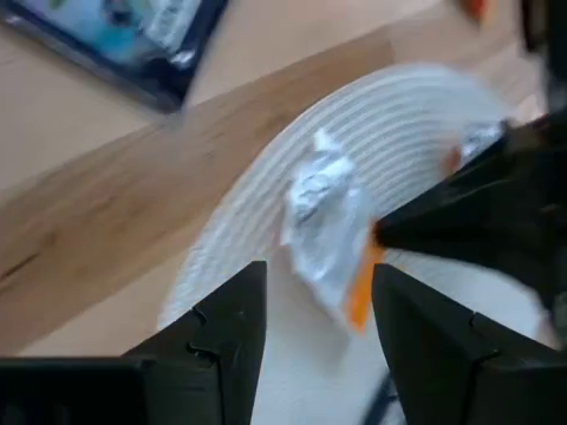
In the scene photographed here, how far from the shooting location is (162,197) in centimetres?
13.0

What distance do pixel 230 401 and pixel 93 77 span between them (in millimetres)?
98

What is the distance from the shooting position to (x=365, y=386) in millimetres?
212

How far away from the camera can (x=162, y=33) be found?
0.388ft

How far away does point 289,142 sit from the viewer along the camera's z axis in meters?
0.158

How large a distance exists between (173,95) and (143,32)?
1.9 cm

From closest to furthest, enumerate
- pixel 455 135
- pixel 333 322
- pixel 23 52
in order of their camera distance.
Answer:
pixel 23 52
pixel 333 322
pixel 455 135

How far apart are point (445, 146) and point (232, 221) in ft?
0.484

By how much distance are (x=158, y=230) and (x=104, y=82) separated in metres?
0.049

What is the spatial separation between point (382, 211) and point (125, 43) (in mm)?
137

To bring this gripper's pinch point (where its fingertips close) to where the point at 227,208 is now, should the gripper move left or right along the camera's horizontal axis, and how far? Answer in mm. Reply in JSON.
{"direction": "left", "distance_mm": 34}

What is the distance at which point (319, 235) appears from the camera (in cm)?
16.9

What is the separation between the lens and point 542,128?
0.138 metres

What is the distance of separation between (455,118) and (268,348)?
6.80 inches

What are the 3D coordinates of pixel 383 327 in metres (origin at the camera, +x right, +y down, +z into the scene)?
(0.025, 0.028, 0.093)

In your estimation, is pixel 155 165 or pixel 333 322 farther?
pixel 333 322

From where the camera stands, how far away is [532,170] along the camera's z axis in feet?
0.444

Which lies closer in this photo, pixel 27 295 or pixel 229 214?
pixel 27 295

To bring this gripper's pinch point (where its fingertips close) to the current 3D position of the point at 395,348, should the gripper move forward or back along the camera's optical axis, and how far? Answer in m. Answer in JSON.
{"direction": "back", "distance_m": 0.023}

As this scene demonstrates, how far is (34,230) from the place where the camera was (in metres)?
0.109

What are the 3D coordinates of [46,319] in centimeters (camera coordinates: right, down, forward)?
(-7.0, 3.2, 11.4)

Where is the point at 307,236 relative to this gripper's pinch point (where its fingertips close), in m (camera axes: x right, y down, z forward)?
(-0.002, -0.009, 0.057)

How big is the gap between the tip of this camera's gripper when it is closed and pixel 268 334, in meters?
0.067

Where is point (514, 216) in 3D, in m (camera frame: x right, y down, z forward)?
(0.092, 0.002, 0.150)

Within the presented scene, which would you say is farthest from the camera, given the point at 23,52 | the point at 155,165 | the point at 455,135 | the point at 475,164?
the point at 455,135

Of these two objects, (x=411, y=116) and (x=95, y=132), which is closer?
(x=95, y=132)

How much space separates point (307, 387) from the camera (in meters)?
0.184
